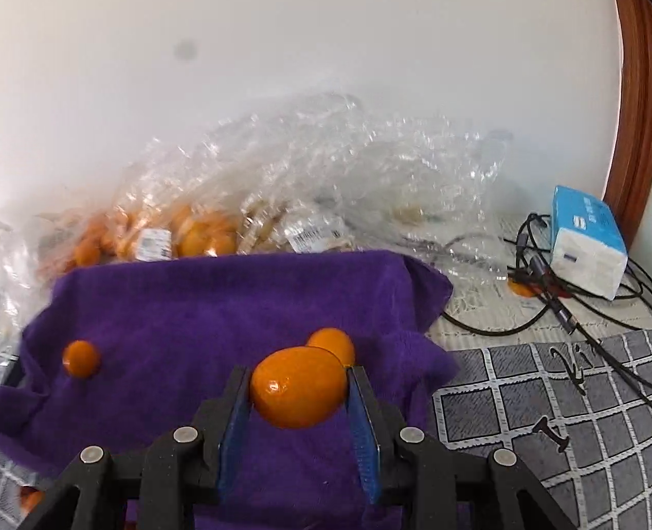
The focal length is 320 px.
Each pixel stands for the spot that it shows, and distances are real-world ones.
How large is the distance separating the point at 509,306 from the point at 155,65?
460 mm

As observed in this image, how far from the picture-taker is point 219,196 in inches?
13.05

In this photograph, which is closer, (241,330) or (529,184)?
(241,330)

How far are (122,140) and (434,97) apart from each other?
0.397m

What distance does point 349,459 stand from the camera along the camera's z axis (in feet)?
0.493

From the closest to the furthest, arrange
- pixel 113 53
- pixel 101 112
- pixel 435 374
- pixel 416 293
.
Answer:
pixel 435 374 → pixel 416 293 → pixel 113 53 → pixel 101 112

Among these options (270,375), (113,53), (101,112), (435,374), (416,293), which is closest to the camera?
(270,375)

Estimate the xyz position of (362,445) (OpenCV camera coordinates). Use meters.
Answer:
(0.011, 0.051, 0.079)

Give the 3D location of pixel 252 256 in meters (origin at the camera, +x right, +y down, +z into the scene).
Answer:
(-0.060, -0.007, 0.255)

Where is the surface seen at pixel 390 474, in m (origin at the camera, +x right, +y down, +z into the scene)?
(0.016, 0.049, 0.062)

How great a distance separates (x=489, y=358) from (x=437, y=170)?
0.178 metres

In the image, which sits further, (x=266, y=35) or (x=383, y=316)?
(x=266, y=35)

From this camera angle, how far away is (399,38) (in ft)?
0.902

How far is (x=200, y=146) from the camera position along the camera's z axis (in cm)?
30.7

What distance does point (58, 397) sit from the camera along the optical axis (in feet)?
0.572

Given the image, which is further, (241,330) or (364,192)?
(364,192)

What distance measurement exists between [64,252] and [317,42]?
0.380 meters

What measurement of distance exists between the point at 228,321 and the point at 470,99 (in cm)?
35.3

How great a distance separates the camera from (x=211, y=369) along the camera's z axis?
0.668 ft

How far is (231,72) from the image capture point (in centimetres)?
30.2

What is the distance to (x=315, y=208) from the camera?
11.46 inches

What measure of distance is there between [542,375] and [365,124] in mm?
265

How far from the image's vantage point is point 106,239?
1.114 feet
